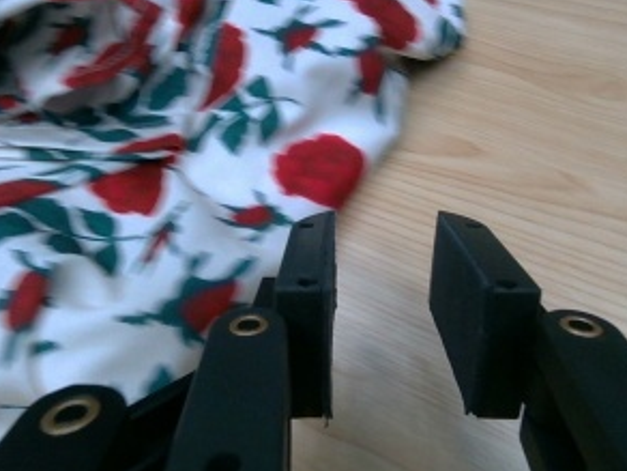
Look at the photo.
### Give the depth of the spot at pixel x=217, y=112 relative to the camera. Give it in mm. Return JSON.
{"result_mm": 154}

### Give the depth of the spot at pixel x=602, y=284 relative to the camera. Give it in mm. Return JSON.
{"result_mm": 132}

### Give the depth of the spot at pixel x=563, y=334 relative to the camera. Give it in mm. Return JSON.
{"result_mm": 65}

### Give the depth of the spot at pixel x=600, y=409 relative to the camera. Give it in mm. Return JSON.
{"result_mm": 52}

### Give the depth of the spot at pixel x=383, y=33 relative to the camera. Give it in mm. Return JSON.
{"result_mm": 157}

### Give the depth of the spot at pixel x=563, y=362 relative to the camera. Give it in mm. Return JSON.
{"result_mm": 60}

